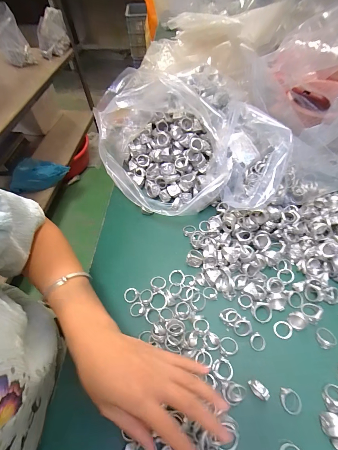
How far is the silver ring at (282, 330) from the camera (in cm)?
32.6
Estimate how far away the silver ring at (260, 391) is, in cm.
28.2
